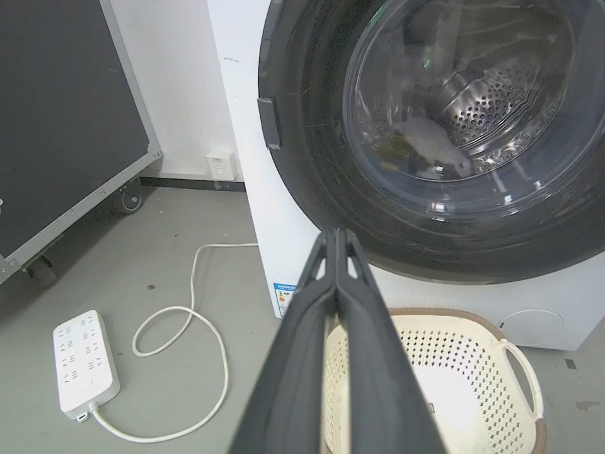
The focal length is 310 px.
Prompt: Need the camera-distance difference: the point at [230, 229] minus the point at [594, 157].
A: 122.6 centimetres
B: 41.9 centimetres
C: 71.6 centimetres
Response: C: 71.6 centimetres

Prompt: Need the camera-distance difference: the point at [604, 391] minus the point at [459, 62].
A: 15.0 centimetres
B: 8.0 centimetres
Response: A: 15.0 centimetres

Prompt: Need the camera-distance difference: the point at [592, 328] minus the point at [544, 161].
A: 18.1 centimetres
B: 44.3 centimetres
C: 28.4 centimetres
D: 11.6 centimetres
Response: D: 11.6 centimetres

